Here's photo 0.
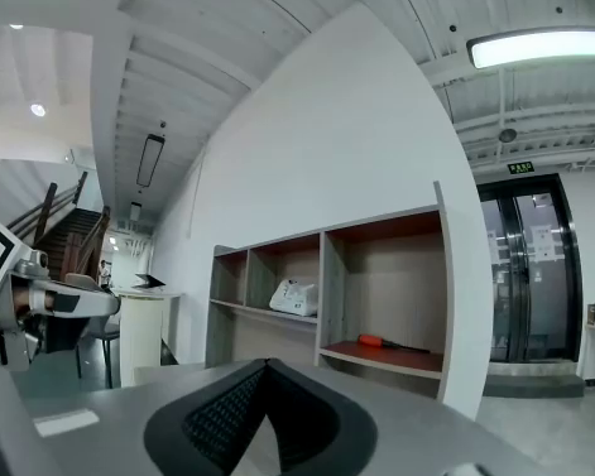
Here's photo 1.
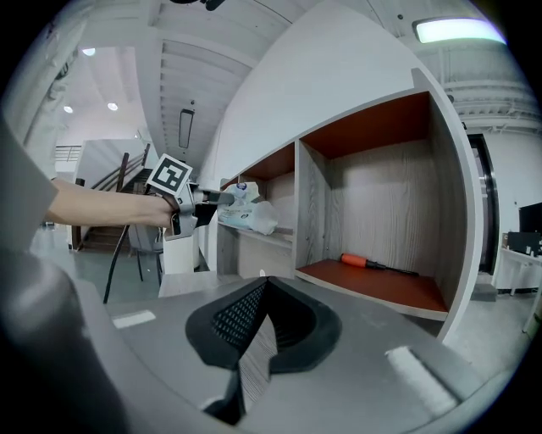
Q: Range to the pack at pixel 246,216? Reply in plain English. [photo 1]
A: The distance between the lens and the pack at pixel 246,216 is 27.4 centimeters.
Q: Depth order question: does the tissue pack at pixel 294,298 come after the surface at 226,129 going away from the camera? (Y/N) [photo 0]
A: N
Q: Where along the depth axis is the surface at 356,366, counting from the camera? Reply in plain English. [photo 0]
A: Along the camera's viewing axis, the surface at 356,366 is 42.4 centimeters out.
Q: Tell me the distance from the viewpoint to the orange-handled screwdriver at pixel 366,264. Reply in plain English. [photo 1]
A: Along the camera's viewing axis, the orange-handled screwdriver at pixel 366,264 is 22.0 centimeters out.
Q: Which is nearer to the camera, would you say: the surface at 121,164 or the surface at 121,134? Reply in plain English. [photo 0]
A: Comparing the surface at 121,164 with the surface at 121,134, the nearer to the camera is the surface at 121,134.
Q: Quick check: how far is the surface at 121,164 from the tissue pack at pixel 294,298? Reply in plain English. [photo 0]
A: The surface at 121,164 and the tissue pack at pixel 294,298 are 343.3 centimeters apart.
